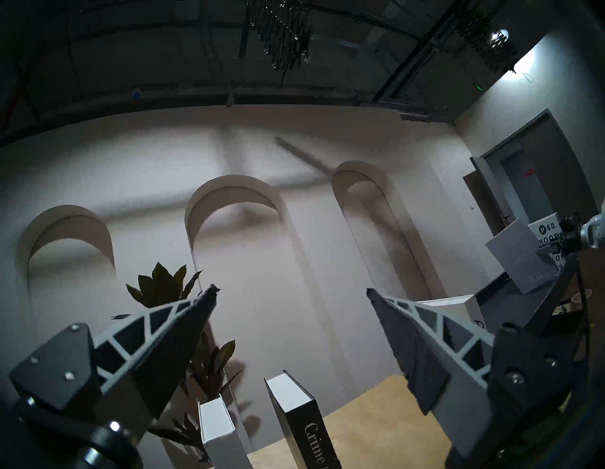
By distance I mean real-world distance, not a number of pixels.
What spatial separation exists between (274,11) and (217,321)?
6.109 feet

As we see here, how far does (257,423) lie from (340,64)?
485.9 centimetres

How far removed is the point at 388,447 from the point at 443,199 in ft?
9.403

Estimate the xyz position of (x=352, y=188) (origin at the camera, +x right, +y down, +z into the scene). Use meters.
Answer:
(0.605, -0.489, 2.473)

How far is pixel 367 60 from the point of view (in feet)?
11.869

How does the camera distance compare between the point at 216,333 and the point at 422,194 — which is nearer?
the point at 216,333

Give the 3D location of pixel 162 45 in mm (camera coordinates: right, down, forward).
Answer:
(-1613, -2246, 2273)

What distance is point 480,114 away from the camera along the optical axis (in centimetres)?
338.4

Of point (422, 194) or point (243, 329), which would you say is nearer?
point (243, 329)

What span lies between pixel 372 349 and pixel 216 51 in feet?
11.807

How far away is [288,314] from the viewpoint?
176.9cm

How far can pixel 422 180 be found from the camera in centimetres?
263.2

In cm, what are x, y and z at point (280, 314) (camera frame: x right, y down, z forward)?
(-12.3, 63.2, 175.2)

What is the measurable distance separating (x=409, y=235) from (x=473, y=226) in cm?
148.8

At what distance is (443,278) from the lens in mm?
2169

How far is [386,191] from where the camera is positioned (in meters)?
2.528

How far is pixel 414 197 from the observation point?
2.460 metres

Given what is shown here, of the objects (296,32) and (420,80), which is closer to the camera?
(296,32)

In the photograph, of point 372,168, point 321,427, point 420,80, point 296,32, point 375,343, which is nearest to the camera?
point 321,427

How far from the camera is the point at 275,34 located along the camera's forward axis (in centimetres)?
96.5

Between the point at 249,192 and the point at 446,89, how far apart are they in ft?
18.568

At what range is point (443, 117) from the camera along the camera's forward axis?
150.57 inches

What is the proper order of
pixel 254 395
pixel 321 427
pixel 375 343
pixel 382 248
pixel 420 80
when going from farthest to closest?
pixel 420 80 > pixel 382 248 > pixel 375 343 > pixel 254 395 > pixel 321 427
